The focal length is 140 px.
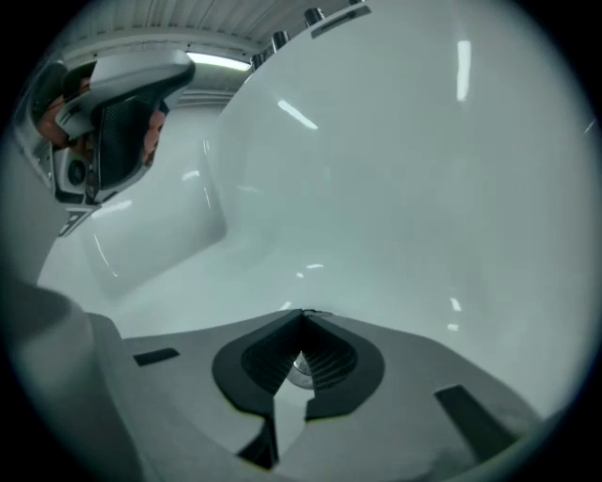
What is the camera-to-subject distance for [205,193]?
456 mm

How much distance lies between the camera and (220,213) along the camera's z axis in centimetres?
45.2

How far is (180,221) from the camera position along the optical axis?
431 millimetres

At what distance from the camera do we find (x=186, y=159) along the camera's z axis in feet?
1.540

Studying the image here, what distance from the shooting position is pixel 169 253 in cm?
41.2

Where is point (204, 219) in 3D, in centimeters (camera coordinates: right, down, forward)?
(-35.4, -7.0, 45.4)

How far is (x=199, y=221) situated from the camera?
0.451 metres

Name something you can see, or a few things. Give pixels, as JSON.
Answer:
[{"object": "drain stopper", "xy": [302, 370]}]

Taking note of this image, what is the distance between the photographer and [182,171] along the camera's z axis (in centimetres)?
46.5

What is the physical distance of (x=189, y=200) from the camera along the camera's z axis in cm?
45.0
